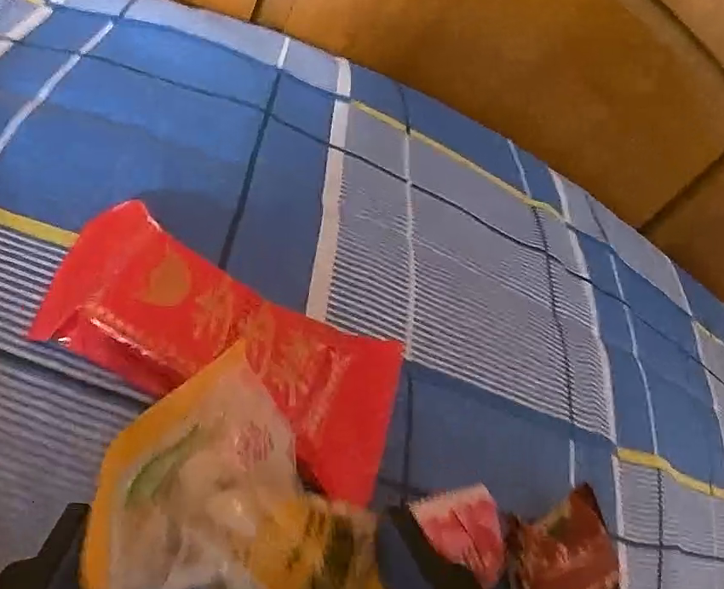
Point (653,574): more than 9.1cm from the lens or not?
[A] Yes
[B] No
A

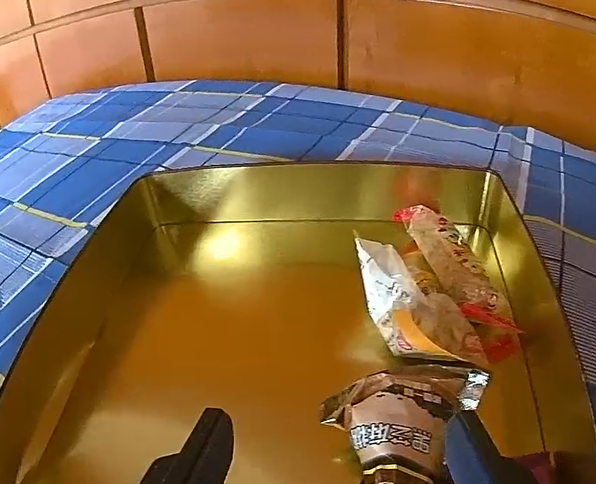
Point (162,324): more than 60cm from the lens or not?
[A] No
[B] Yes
A

